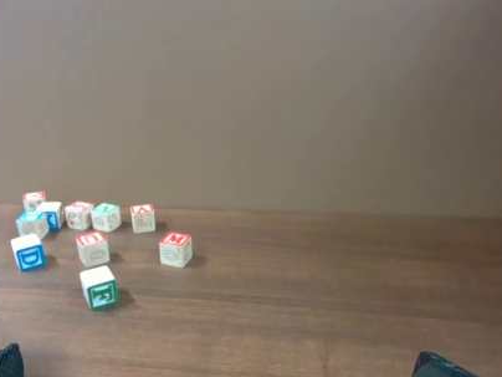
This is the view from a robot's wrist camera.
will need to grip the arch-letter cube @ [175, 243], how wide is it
3.9 cm
